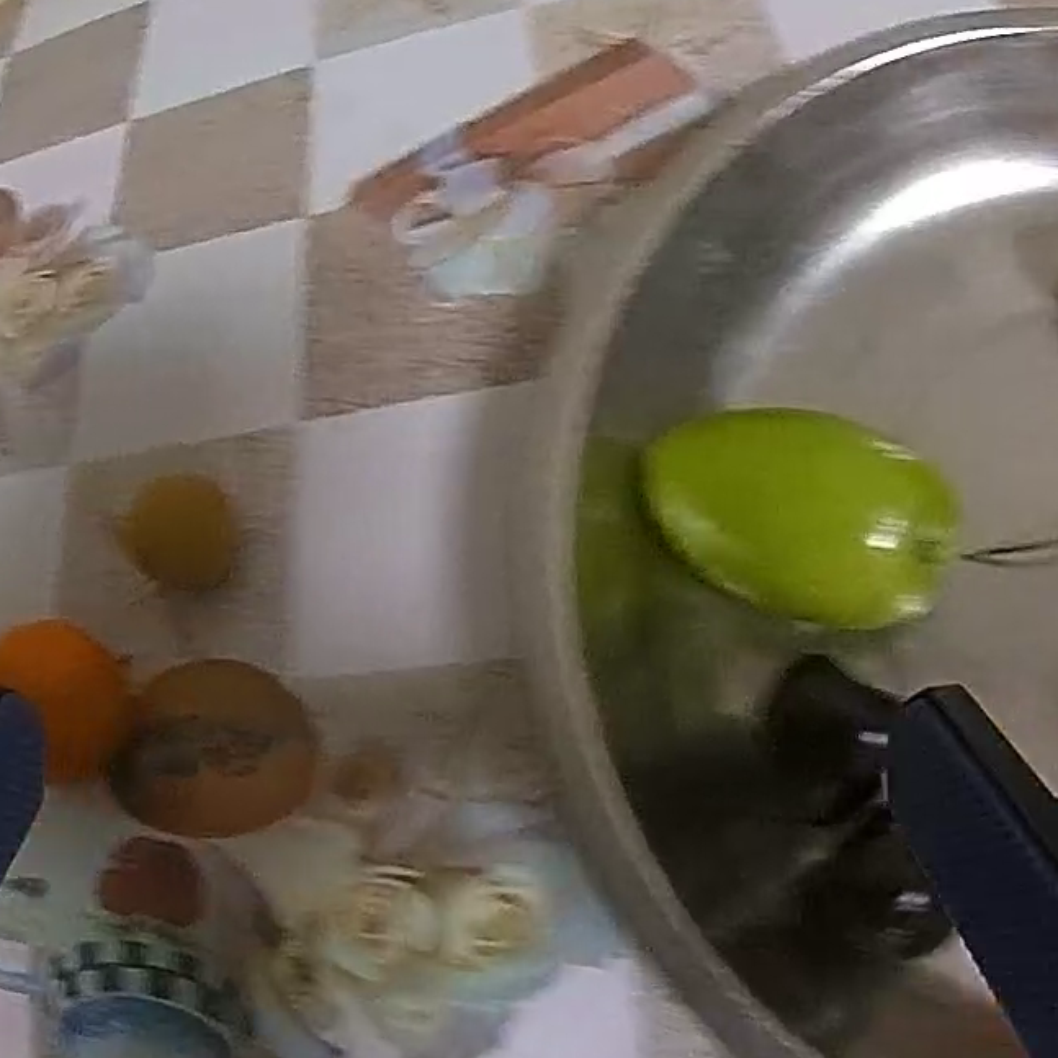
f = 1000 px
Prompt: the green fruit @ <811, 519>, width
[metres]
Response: That'd be about 0.036 m.

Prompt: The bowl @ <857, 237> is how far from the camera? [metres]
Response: Approximately 0.209 m.

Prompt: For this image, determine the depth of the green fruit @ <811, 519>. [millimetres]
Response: Depth: 161 mm.

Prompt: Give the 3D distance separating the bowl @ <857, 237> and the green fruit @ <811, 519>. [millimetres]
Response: 80 mm

